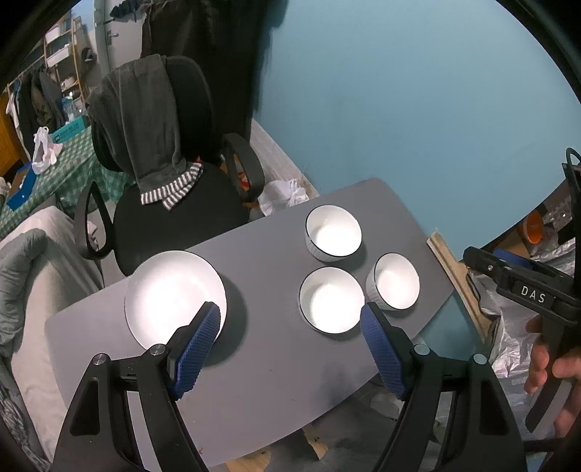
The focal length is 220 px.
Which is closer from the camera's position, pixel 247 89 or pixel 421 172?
pixel 421 172

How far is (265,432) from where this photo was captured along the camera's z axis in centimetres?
26.9

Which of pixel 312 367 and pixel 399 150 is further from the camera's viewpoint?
pixel 399 150

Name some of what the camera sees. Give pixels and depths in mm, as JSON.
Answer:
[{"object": "plates", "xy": [170, 294], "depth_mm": 337}]

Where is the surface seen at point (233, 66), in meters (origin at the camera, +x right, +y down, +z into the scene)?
(-0.242, -0.764, 0.706)

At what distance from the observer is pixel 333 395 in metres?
0.318

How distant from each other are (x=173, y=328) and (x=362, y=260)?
38.5 centimetres

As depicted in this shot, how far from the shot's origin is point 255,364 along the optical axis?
0.324 metres

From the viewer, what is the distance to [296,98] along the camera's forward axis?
705 mm

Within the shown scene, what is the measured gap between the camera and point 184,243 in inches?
24.48

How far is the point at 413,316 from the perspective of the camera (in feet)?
1.352

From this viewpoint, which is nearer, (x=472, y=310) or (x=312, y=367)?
(x=312, y=367)

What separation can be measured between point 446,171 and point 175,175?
82.0 centimetres

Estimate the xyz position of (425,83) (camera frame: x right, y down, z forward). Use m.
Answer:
(0.300, -0.357, 0.326)

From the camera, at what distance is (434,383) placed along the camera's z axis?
0.054m

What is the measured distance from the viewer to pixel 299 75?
0.626 meters

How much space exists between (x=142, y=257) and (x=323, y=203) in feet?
1.787

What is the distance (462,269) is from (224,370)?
58.9 cm
